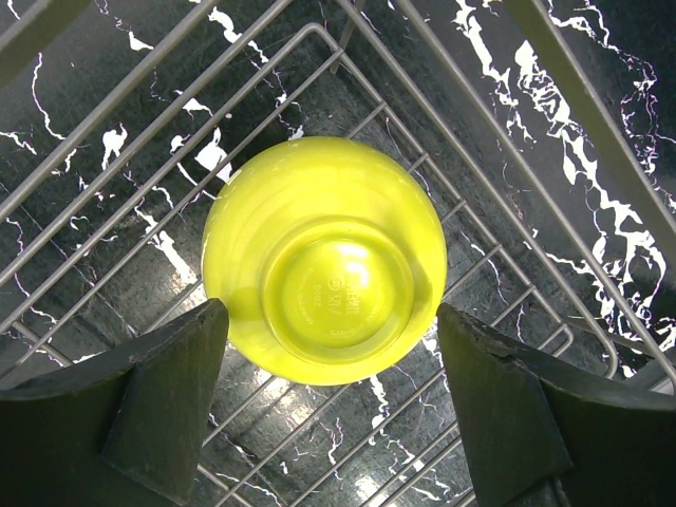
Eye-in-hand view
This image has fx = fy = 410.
What is the fingertip distance to the yellow-green bowl at (324,245)?
[A] 0.9 centimetres
[B] 0.5 centimetres
[C] 1.6 centimetres
[D] 2.8 centimetres
[D]
